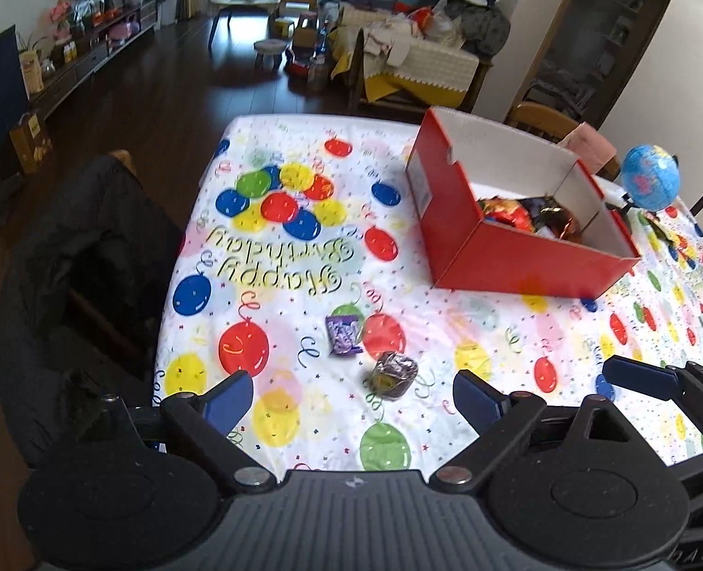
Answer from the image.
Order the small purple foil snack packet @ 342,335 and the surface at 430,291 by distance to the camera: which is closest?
small purple foil snack packet @ 342,335
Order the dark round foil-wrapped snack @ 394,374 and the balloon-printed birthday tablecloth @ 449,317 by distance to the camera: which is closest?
dark round foil-wrapped snack
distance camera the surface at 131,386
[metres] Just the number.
0.295
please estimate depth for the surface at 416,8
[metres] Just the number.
2.082
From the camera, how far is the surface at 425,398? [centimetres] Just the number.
28.7
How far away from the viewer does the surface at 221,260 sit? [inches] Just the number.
12.7
